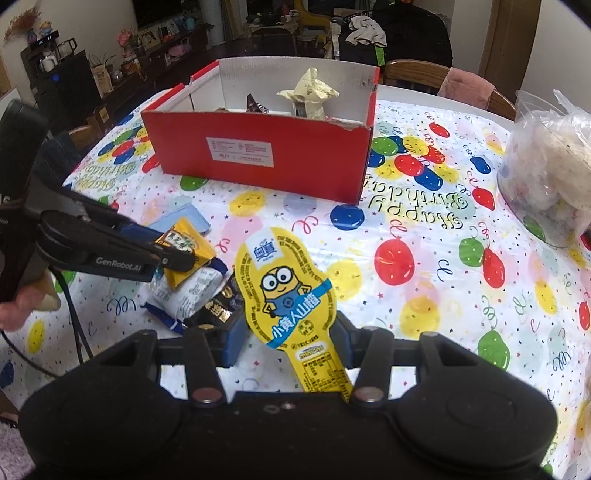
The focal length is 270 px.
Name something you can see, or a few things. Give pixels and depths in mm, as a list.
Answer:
- balloon-print tablecloth (424,277): 250 mm
- black packet (218,310): 215 mm
- box (258,151): 284 mm

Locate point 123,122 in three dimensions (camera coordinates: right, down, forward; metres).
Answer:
(-0.386, -0.301, 0.504)

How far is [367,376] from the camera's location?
66 mm

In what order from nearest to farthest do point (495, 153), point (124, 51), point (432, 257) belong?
point (432, 257)
point (495, 153)
point (124, 51)

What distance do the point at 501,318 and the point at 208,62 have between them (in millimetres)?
3846

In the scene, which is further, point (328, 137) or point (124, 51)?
point (124, 51)

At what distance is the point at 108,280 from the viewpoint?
0.877 ft

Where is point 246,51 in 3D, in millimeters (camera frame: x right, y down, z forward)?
(-590, -2728, 2990)

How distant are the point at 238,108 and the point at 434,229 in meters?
0.40

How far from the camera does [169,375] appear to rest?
20.7cm

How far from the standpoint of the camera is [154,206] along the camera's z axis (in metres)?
0.33

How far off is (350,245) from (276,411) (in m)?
0.24

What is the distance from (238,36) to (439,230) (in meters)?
4.91

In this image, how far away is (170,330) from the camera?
0.23 m

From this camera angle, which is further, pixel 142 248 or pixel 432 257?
pixel 432 257

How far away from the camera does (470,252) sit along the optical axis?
261mm

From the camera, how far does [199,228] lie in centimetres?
29.2

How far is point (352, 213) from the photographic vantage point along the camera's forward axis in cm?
30.3
